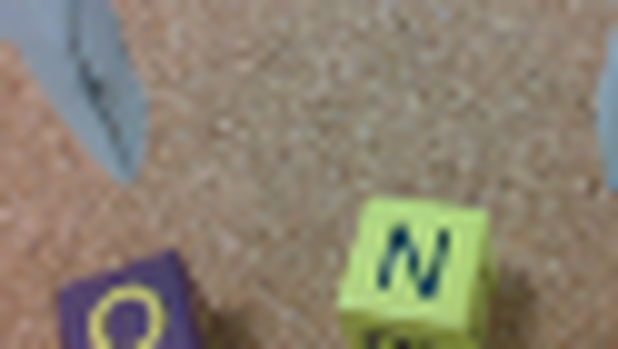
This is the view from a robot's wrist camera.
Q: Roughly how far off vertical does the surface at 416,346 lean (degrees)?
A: 2
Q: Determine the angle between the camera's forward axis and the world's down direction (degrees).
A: 36
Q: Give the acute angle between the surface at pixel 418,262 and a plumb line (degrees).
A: 88
